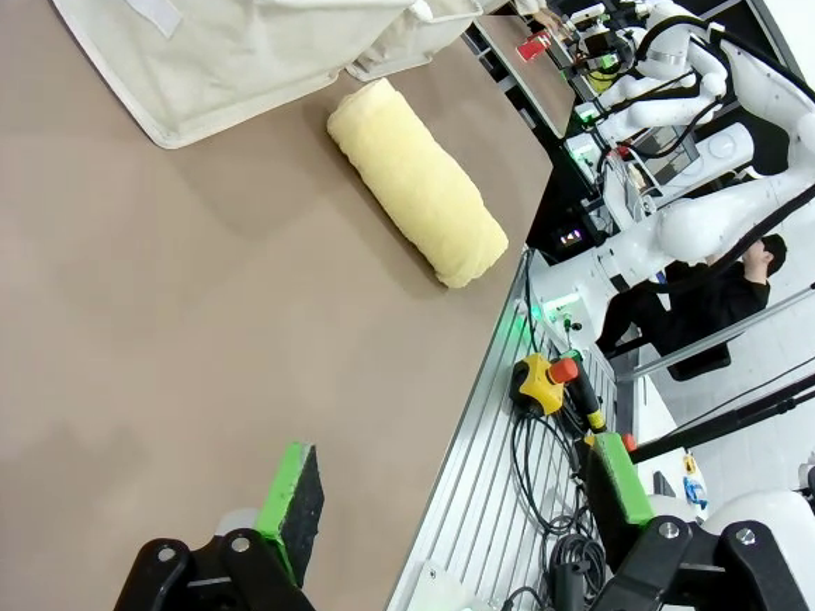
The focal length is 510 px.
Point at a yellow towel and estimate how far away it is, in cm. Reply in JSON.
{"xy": [416, 181], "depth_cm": 45.6}
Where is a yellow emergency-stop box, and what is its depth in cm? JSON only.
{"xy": [540, 382], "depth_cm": 80.4}
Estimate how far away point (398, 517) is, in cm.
34.1
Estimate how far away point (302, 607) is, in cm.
7.7
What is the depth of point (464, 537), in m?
0.584
